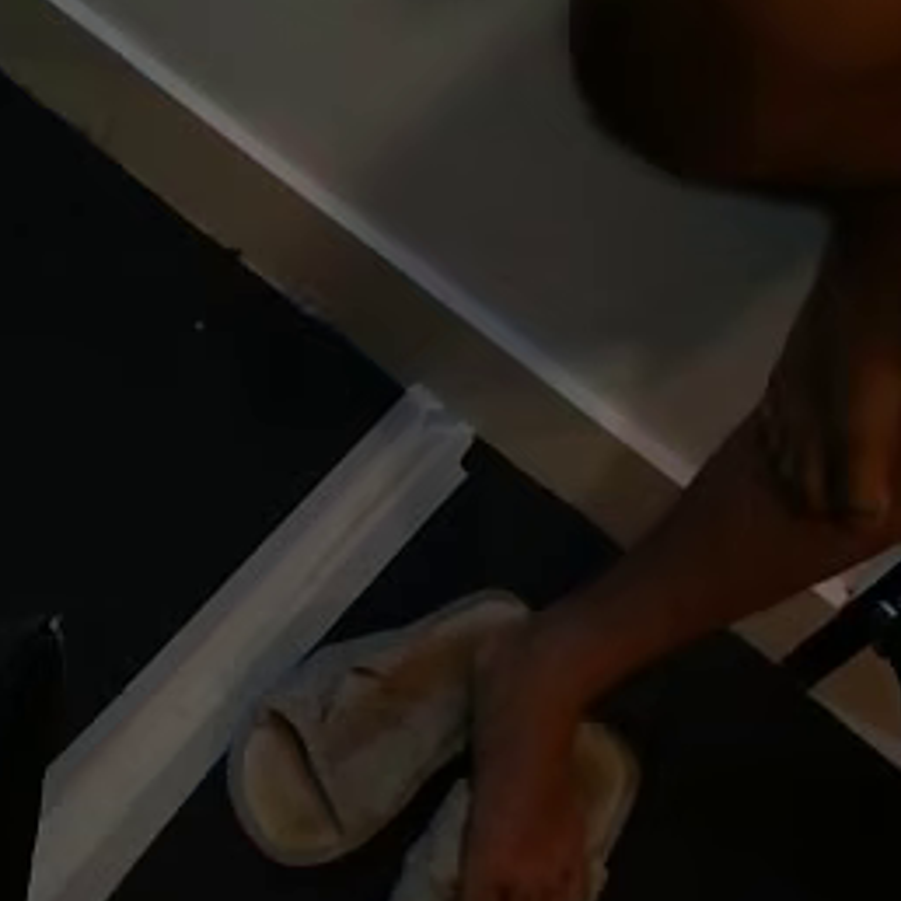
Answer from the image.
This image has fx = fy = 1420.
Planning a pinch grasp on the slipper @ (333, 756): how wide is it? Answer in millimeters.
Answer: Approximately 110 mm.
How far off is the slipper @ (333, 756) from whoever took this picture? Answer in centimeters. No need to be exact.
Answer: 92 cm or so.
